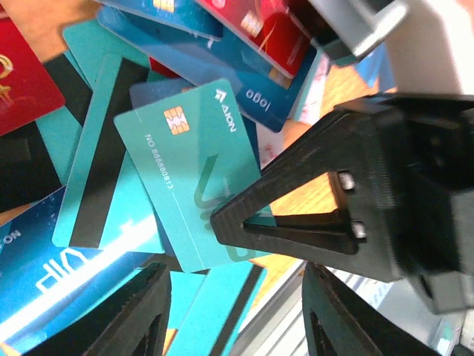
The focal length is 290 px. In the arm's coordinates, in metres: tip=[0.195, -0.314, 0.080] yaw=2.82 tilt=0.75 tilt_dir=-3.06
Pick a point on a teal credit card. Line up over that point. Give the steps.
Teal credit card: at (187, 141)
Spot straight below the gripper: (151, 224)
Gap right in the image ≈ 0.009 m
Gap up in the image ≈ 0.042 m
Image right, in the arm's axes = (cos(yaw), sin(yaw)) = (cos(2.82), sin(2.82)) = (-0.949, 0.316)
Image up, in the arm's axes = (-sin(yaw), cos(yaw)) = (-0.316, -0.949)
Move = gap right × image right + gap up × image up = 0.009 × (-0.949, 0.316) + 0.042 × (-0.316, -0.949) = (-0.022, -0.037) m
New position = tip + move = (0.195, -0.314) + (-0.022, -0.037) = (0.173, -0.351) m
Length of the move = √((-0.022)² + (-0.037)²) = 0.043 m
Already lined up (within 0.02 m)? 0.043 ≥ 0.02, so no
